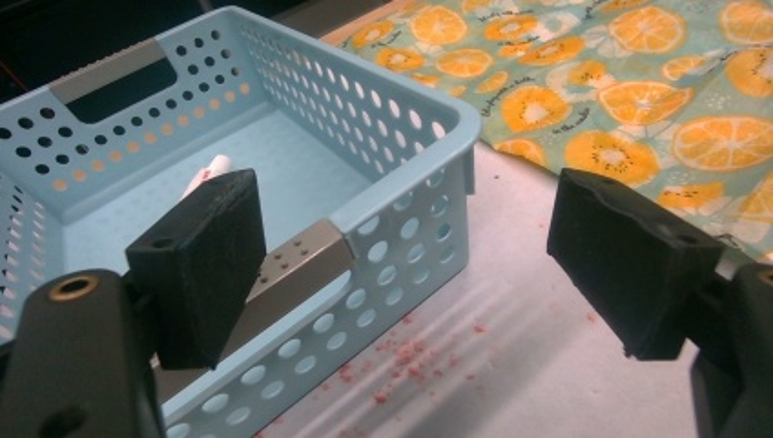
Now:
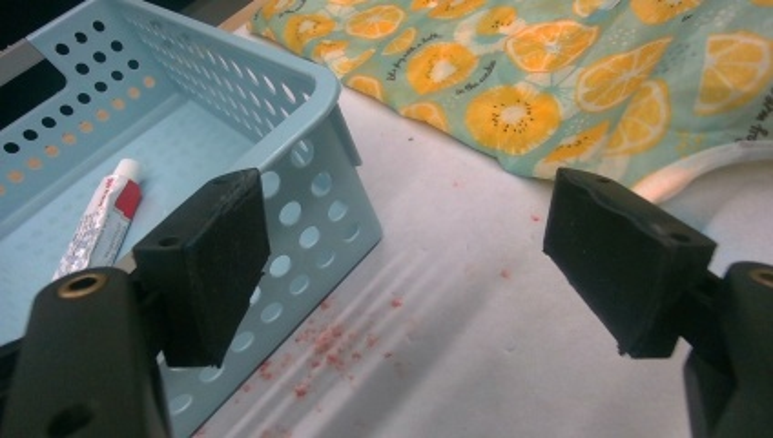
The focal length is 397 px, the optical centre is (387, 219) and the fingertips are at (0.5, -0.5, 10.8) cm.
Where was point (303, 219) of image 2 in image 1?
[416, 236]
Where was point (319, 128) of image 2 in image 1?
[454, 156]
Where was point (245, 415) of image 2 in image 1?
[322, 412]
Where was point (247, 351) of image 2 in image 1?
[337, 350]
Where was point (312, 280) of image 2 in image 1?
[405, 293]
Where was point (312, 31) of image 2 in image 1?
[403, 64]
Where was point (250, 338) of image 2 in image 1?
[343, 339]
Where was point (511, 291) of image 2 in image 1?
[597, 334]
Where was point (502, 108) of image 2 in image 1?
[600, 149]
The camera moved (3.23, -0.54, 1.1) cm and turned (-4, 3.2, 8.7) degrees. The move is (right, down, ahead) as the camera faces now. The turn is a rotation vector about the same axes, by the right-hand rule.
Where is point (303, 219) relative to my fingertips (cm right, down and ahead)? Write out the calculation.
Same point in image 1: (416, 236)
Lens distortion: small
With the camera's turn undone = (416, 236) rotated by (4, -3.2, -8.7) degrees = (394, 205)
Parallax in x = 394 - 303 = 91 px
Pixels from centre = 394 - 387 = 7 px
Depth = (focal length * move right - pixels from centre * move ahead) / parallax = (397 * 3.23 - 7 * 1.1) / 91 = (1282.31 - 7.7) / 91 = 1274.61 / 91 = 14.0 cm
Right of the camera = (x - centre x) * depth / focal length = (303 - 387) * 14.0 / 397 = -3.0 cm
Down from the camera = (y - centre y) * depth / focal length = (219 - 219) * 14.0 / 397 = 0.0 cm
Offset = (right, down, depth) - fingertips = (-3.0, 0.0, 14.0) - (0.5, -0.5, 10.8) = (-3.5, 0.5, 3.2) cm
Between the fingers? no
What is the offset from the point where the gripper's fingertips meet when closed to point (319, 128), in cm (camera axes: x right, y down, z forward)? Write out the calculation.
Same point in image 1: (454, 156)
Lens distortion: small
With the camera's turn undone = (454, 156) rotated by (4, -3.2, -8.7) degrees = (420, 120)
Parallax in x = 420 - 319 = 101 px
Pixels from centre = 420 - 387 = 33 px
Depth = (focal length * move right - pixels from centre * move ahead) / parallax = (397 * 3.23 - 33 * 1.1) / 101 = (1282.31 - 36.3) / 101 = 1246.01 / 101 = 12.3 cm
Right of the camera = (x - centre x) * depth / focal length = (319 - 387) * 12.3 / 397 = -2.1 cm
Down from the camera = (y - centre y) * depth / focal length = (128 - 219) * 12.3 / 397 = -2.8 cm
Offset = (right, down, depth) - fingertips = (-2.1, -2.8, 12.3) - (0.5, -0.5, 10.8) = (-2.6, -2.3, 1.5) cm
Between the fingers? no
